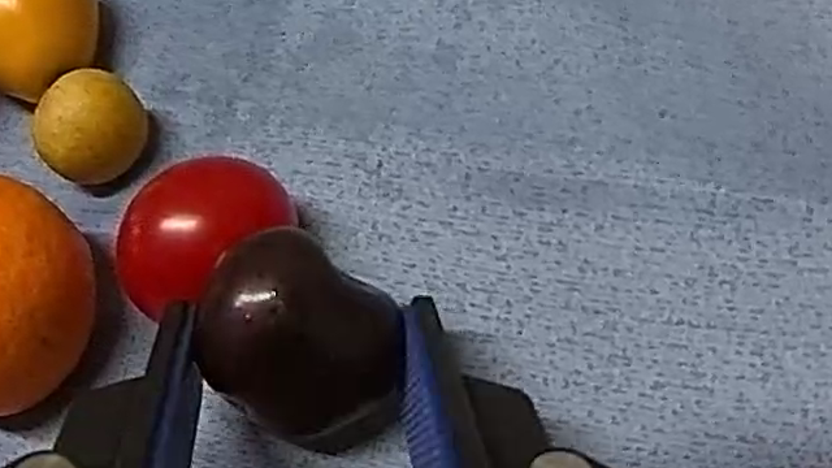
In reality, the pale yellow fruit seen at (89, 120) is 2.4 centimeters wide.
